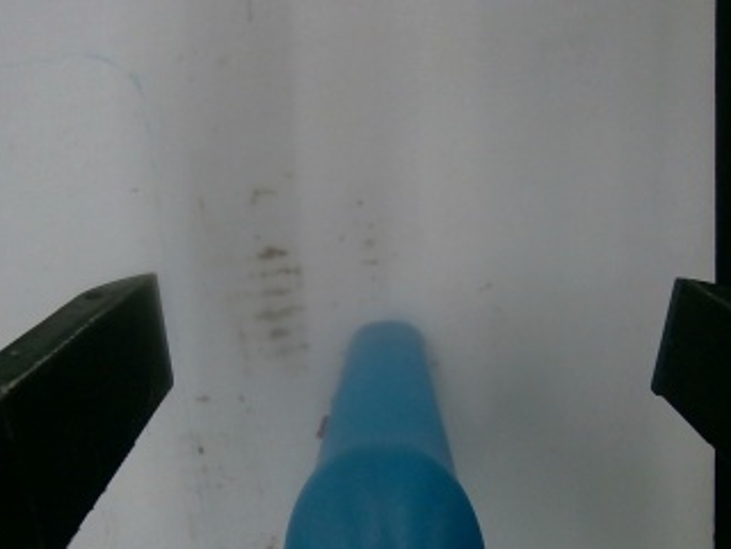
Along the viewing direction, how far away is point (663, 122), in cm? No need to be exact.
approximately 26 cm
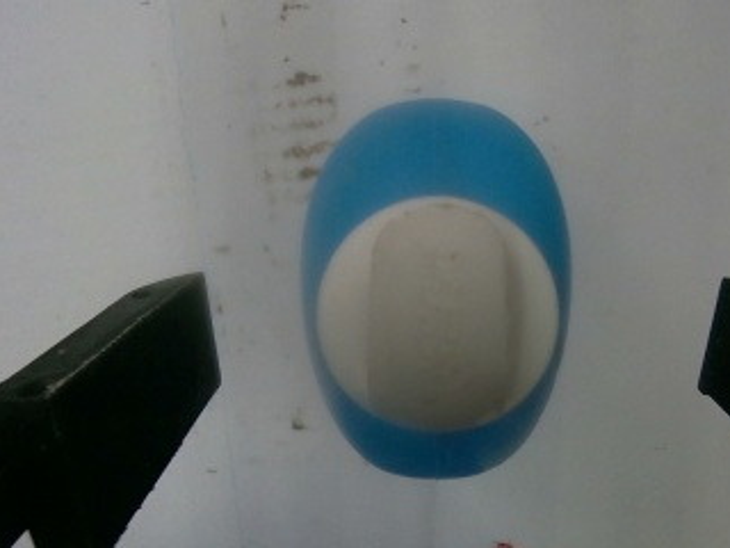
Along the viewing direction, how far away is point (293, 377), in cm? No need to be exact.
approximately 27 cm
